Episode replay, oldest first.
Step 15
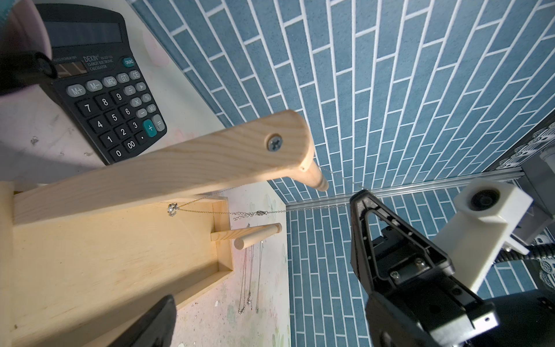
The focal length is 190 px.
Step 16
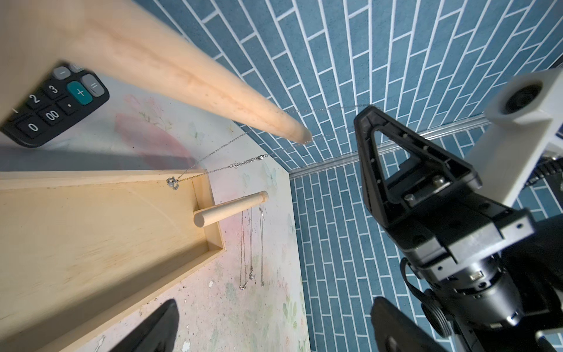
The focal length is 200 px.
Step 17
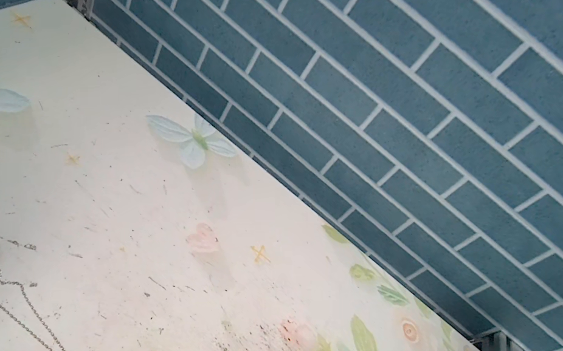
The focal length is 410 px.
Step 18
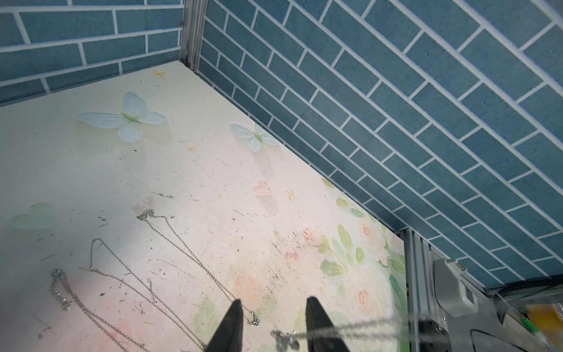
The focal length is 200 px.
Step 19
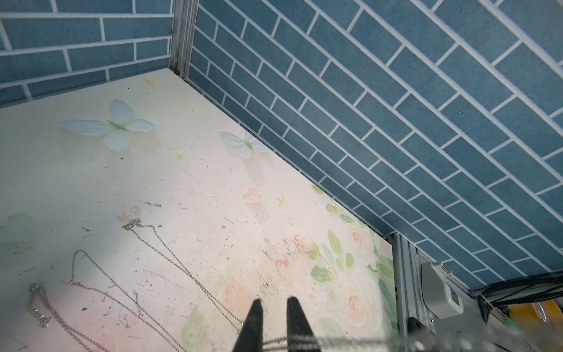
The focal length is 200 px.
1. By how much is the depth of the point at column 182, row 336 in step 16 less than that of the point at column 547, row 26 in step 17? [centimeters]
12.1 cm
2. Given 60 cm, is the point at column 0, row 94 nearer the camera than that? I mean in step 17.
yep
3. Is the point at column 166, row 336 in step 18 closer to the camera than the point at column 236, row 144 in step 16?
yep
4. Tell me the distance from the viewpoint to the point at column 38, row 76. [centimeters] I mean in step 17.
40.5 cm
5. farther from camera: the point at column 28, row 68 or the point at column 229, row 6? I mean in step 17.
the point at column 229, row 6
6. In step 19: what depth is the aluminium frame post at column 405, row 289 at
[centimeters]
45.0 cm
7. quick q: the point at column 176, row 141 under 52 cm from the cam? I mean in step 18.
yep
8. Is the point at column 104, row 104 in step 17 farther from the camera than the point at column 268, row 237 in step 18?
yep
